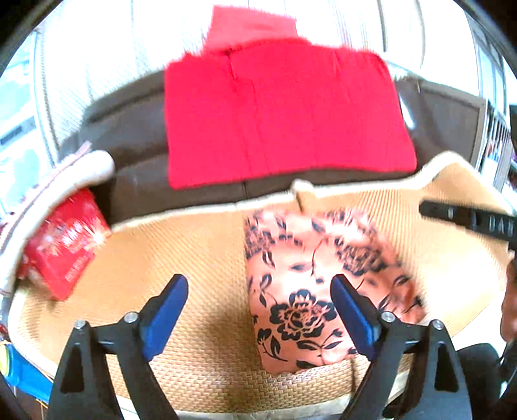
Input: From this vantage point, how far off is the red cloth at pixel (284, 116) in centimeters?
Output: 54.1 centimeters
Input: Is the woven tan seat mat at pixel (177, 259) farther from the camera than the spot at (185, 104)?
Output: No
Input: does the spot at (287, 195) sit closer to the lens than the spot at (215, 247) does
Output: No
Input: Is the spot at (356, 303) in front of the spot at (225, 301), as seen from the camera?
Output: Yes
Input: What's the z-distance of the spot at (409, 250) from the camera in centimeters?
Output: 29.1 centimeters
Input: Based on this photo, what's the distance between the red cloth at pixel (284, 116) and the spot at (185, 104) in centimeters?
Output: 31.8 centimeters
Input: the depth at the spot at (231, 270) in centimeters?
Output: 30.9 centimeters
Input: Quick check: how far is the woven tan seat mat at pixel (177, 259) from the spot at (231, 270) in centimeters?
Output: 11.1 centimeters
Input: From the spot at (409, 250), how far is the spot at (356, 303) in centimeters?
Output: 31.2 centimeters
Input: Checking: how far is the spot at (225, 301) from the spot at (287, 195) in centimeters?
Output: 34.1 centimeters
